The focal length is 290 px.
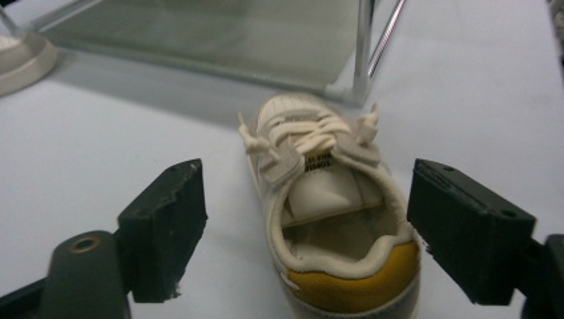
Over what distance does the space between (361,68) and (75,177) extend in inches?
9.23

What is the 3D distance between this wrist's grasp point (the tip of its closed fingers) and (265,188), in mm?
23

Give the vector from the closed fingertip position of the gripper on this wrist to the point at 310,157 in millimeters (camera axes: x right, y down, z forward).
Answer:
(5, -7, 21)

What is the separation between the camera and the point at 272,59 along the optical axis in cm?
29.9

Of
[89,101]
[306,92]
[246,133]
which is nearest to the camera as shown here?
[246,133]

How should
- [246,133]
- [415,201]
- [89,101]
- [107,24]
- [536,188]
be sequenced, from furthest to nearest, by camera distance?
[107,24] > [89,101] > [536,188] > [246,133] > [415,201]

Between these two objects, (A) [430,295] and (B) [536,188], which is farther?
(B) [536,188]

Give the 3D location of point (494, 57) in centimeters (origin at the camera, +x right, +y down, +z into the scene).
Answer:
(19.4, -9.3, 26.2)

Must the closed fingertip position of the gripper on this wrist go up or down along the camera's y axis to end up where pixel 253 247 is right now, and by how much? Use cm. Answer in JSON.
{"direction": "down", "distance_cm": 4.6}

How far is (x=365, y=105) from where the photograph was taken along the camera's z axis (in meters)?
0.24

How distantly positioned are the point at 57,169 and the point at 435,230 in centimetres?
26.7

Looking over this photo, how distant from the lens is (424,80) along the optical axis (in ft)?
0.83

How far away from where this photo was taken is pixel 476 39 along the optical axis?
0.28 m

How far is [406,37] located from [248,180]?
0.23 metres

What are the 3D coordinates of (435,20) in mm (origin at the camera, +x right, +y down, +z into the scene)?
(169, -152, 315)

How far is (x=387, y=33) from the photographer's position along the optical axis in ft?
0.99

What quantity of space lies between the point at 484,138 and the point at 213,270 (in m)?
0.20

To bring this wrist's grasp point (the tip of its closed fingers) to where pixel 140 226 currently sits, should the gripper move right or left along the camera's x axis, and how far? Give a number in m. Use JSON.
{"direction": "left", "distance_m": 0.040}

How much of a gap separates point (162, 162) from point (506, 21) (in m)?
0.36

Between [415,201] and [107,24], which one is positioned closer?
[415,201]

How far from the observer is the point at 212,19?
1.226 feet

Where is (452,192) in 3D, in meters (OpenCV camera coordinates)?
(0.044, 0.009, 0.074)

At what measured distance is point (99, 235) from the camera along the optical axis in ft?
0.20

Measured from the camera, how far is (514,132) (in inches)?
8.06

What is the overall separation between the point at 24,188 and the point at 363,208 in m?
0.25

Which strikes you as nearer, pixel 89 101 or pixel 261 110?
pixel 261 110

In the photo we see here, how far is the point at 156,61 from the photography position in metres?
0.32
